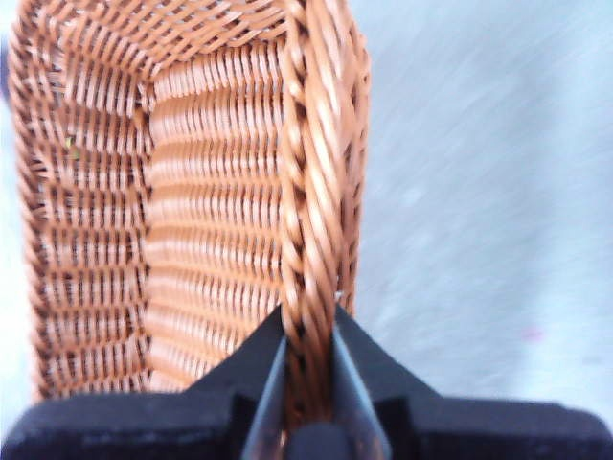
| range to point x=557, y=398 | 0.280 metres |
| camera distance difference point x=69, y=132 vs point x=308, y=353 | 0.126 metres |
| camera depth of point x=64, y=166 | 0.233 metres |
